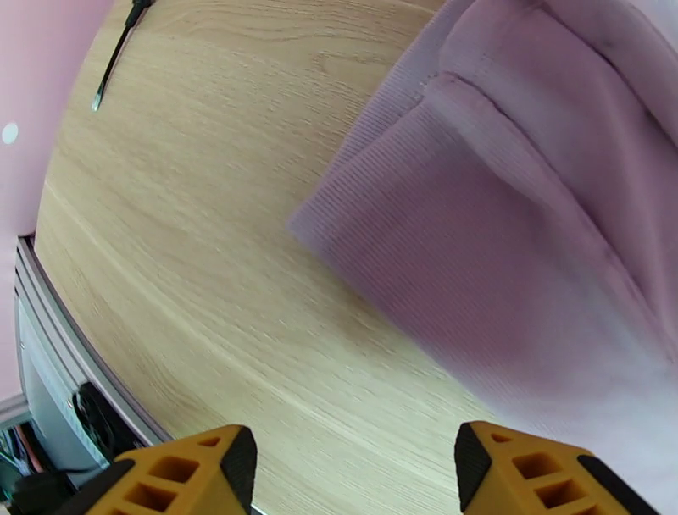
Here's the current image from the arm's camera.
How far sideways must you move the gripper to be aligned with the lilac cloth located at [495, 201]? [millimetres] right by 49
